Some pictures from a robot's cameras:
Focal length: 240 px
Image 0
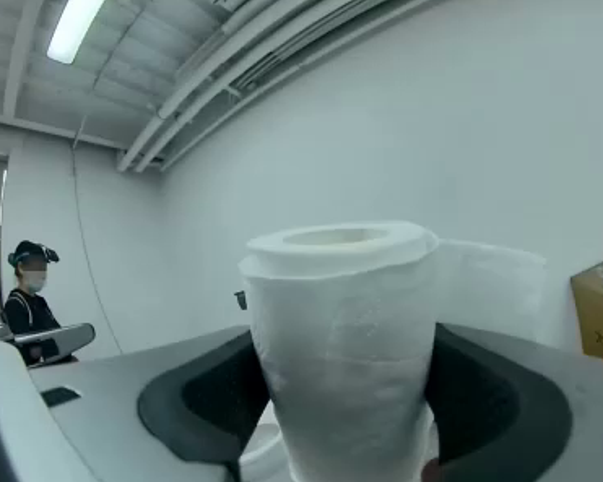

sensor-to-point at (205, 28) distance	1.42 m
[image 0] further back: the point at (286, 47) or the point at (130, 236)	The point at (130, 236)
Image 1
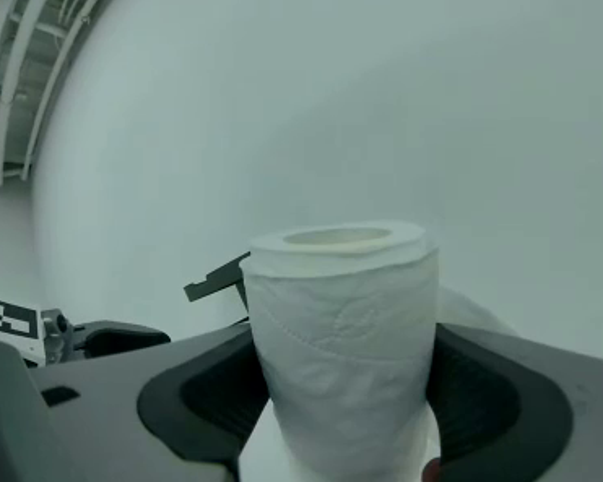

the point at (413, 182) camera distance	0.25 m
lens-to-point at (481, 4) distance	0.16 m
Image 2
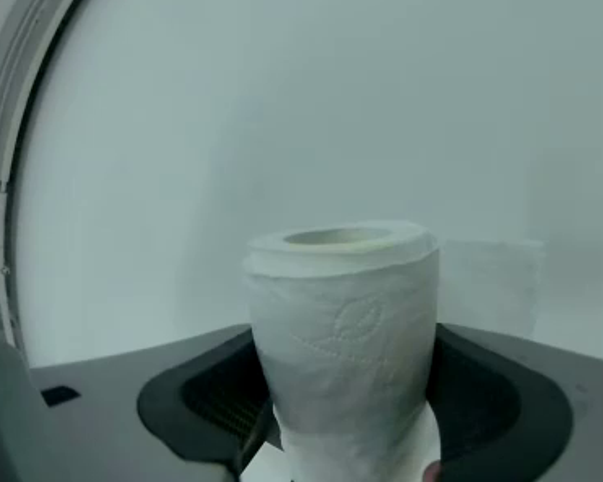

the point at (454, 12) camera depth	0.16 m
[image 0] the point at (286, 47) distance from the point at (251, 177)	1.04 m
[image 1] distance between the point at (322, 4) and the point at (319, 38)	0.06 m
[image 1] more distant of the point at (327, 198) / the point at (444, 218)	The point at (327, 198)
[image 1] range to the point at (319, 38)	0.27 m
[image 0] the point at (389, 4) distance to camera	1.16 m
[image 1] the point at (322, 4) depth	0.26 m
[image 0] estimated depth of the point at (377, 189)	1.37 m
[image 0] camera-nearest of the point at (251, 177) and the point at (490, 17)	The point at (490, 17)
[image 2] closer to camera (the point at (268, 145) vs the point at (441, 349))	The point at (441, 349)
